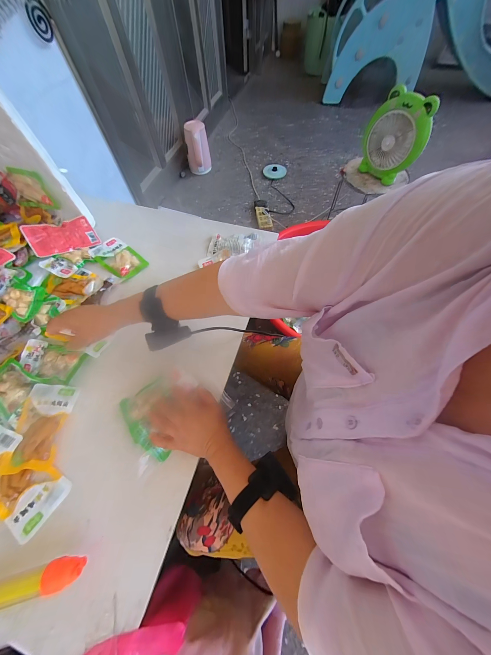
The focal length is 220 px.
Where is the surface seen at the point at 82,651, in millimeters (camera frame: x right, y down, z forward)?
(-201, 398, 276)

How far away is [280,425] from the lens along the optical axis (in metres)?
0.811

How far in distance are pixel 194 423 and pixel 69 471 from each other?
215 mm

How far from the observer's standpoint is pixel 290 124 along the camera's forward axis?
1.736 meters

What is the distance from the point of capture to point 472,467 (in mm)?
133

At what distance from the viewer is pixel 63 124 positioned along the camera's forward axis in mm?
827

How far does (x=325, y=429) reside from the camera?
0.818 ft

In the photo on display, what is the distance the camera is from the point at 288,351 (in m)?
0.522

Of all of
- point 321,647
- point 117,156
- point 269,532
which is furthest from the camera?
point 117,156

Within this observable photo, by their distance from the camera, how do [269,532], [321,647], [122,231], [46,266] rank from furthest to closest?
1. [122,231]
2. [46,266]
3. [269,532]
4. [321,647]

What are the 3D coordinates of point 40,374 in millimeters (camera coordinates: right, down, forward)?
(-381, 88, 417)

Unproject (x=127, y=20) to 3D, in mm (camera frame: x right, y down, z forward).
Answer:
(-482, -1253, 920)

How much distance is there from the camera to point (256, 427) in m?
0.812

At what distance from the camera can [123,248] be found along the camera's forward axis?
0.575 metres

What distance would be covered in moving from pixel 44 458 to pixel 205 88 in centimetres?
212.1

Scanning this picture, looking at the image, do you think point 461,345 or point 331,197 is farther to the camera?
point 331,197

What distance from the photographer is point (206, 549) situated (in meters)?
0.336

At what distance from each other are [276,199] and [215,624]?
5.280 feet

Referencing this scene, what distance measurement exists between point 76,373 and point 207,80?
204.5cm

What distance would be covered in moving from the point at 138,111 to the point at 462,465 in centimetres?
160.7

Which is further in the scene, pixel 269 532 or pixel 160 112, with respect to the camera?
pixel 160 112

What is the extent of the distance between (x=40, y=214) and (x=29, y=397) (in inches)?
18.09

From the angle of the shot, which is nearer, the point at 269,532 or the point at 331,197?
the point at 269,532
